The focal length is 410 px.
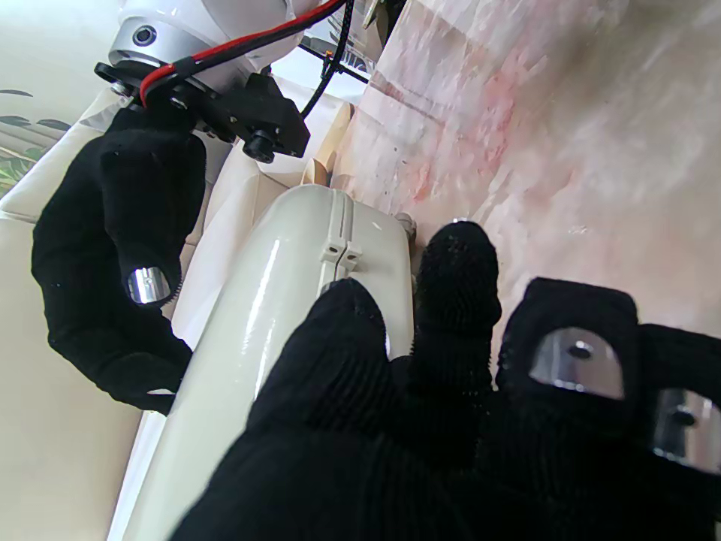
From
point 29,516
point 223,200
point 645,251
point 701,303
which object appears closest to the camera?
point 701,303

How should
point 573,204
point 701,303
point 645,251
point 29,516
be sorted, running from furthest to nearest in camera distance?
point 29,516 → point 573,204 → point 645,251 → point 701,303

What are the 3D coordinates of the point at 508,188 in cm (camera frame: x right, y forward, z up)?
(7.9, 21.2, 4.4)

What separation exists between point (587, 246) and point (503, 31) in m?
0.213

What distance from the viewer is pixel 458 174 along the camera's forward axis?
0.901 feet

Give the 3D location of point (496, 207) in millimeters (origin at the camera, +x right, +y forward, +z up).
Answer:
(74, 216, 34)

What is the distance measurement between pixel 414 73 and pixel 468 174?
0.277m

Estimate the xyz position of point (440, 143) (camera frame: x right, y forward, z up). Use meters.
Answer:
(0.066, 0.328, 0.102)

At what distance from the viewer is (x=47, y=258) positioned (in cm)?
21.3

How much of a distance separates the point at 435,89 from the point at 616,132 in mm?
263

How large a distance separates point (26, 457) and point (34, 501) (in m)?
0.042

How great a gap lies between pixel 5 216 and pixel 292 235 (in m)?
0.545

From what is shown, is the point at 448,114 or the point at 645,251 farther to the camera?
the point at 448,114

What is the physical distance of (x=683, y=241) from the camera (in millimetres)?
112

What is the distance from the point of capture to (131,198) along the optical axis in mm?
207

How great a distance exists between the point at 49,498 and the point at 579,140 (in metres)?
0.520

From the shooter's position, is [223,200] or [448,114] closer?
[448,114]

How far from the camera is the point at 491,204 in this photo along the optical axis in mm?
221

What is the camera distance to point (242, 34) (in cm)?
23.7

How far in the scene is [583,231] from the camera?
0.497 feet

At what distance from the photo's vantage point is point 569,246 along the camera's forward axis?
0.156m

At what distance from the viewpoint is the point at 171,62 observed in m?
0.227

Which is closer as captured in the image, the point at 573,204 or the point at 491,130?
the point at 573,204
